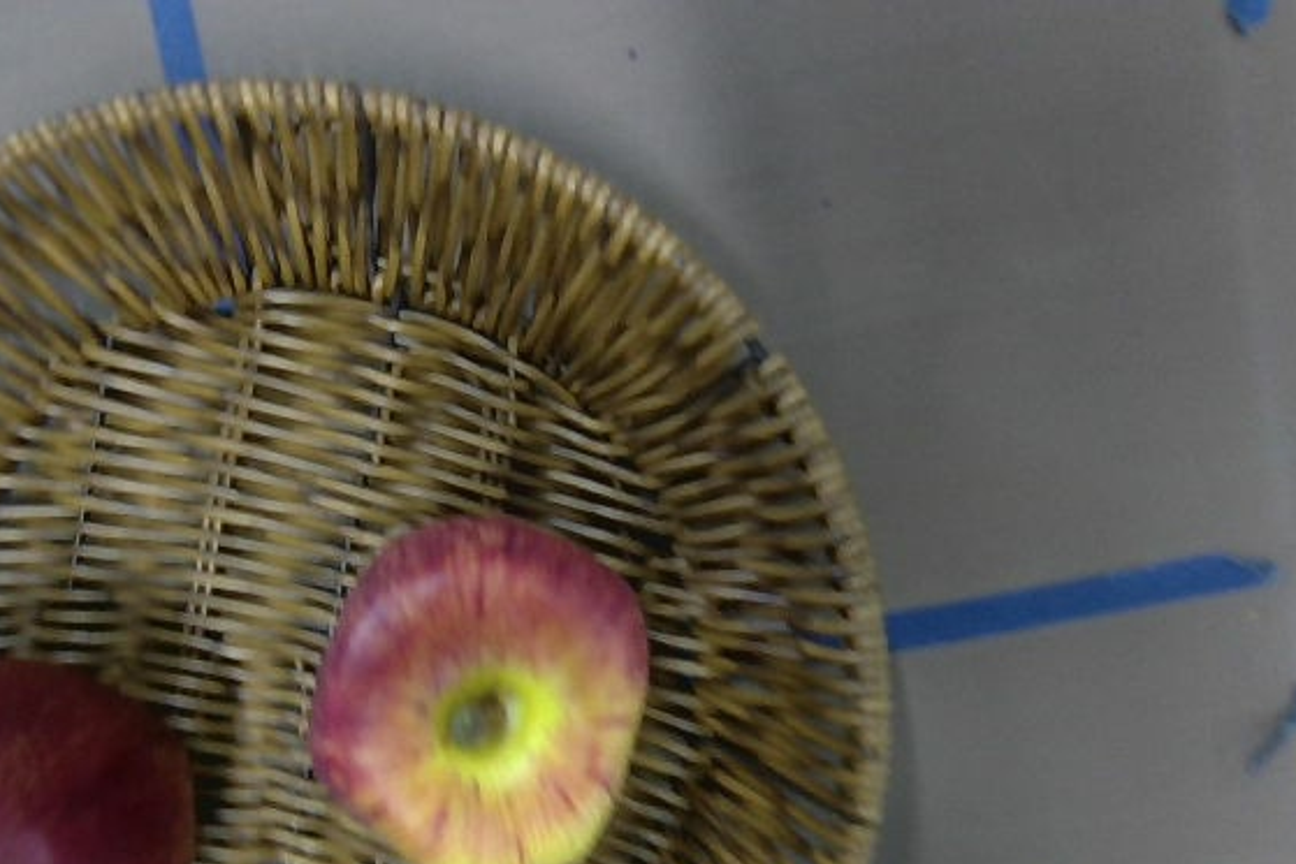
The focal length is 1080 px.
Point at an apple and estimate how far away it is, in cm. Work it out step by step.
Pixel: (483, 682)
Edge pixels: (329, 641), (626, 760)
Apparent span = √((626 − 329)² + (760 − 641)²) = 320 px
Real span ≈ 5.8 cm
Distance from the camera = focal length × real span / apparent span = 1080 × 5.8 / 320 = 19.6 cm
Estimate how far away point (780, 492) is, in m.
0.224
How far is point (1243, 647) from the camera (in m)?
0.259
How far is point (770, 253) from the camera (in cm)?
24.9
